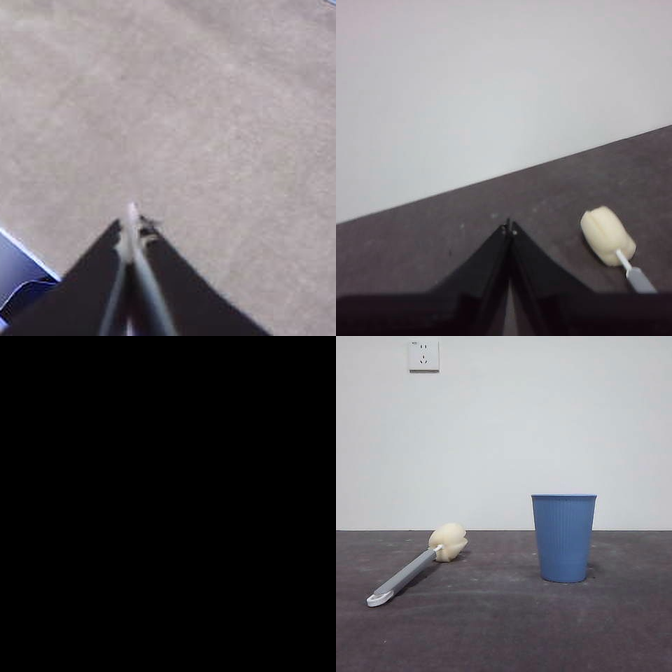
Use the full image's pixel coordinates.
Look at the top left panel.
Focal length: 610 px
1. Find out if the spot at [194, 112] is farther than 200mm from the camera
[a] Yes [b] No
a
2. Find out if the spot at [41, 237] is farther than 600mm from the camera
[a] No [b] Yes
a
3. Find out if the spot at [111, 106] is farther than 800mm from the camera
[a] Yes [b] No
b
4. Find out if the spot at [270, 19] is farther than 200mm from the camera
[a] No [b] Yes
b
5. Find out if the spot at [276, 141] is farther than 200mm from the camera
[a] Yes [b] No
a
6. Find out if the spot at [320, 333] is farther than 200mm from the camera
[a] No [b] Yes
b
